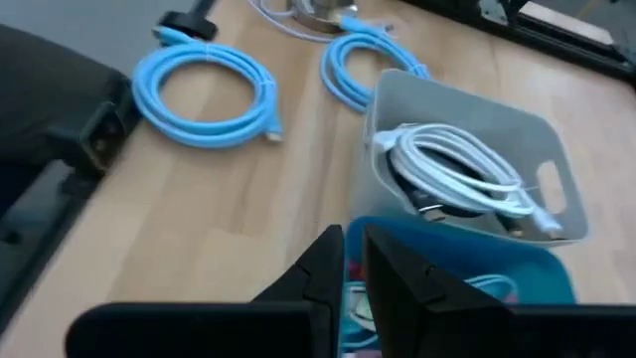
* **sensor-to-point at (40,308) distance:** 211 millimetres
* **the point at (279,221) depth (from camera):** 285 millimetres
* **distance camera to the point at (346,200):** 314 millimetres
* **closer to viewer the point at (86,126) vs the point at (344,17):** the point at (86,126)
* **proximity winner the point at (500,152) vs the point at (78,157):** the point at (78,157)
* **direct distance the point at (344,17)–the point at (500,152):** 261 millimetres
